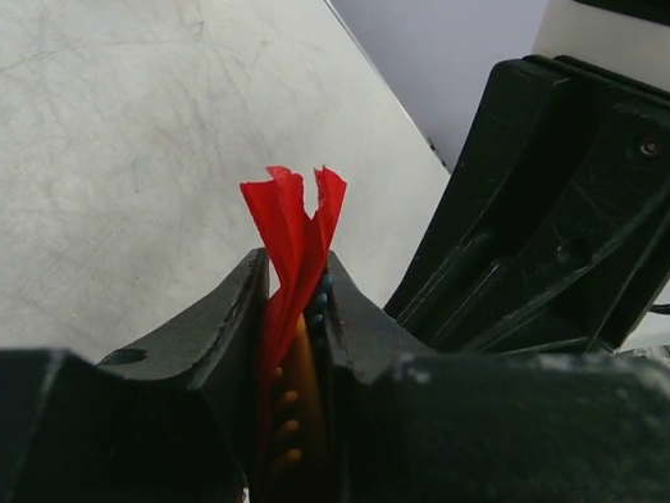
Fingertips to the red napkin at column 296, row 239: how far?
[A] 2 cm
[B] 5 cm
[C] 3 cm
[B]
